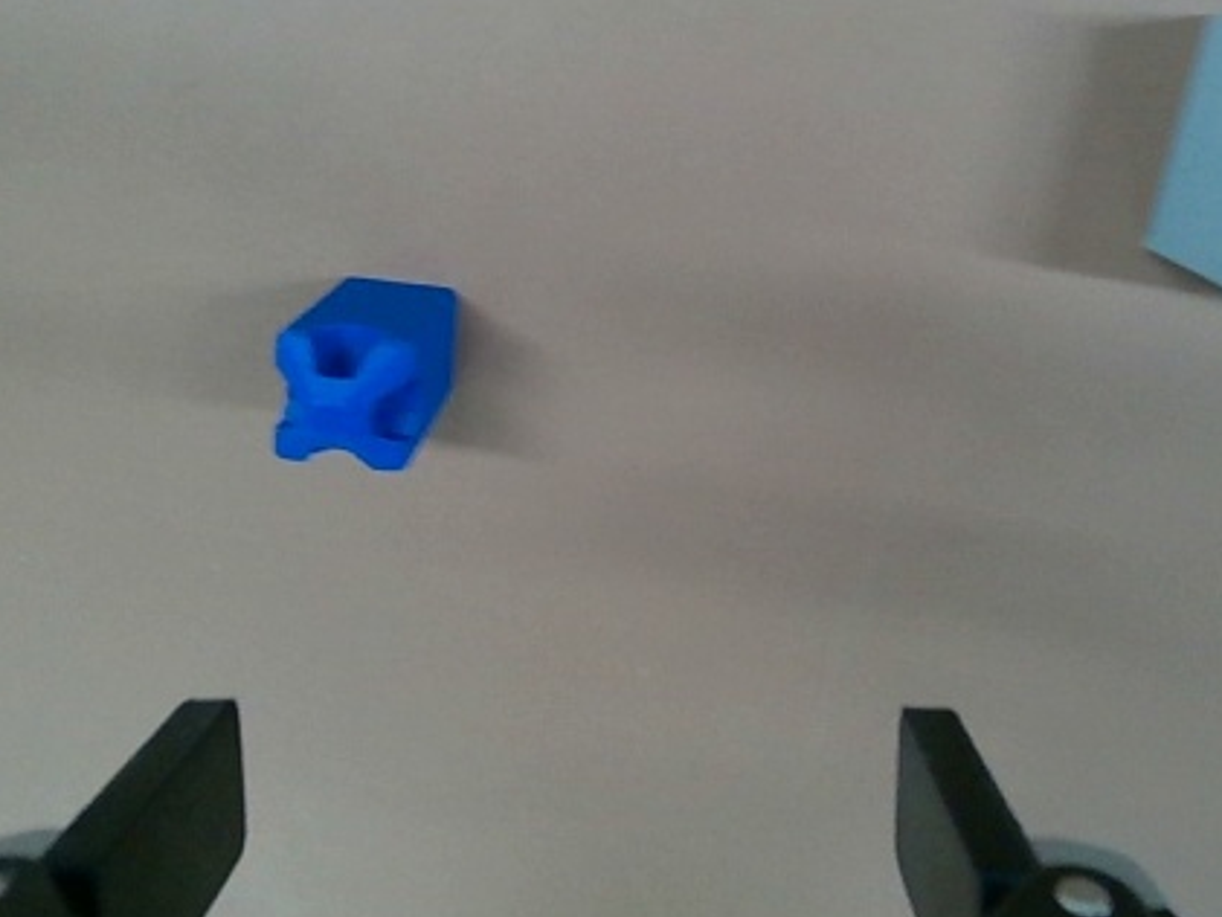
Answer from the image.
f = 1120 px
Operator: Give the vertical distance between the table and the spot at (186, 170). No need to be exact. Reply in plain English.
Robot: It's 0 centimetres up.
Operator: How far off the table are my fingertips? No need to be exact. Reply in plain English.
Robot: The drop is 30 centimetres.
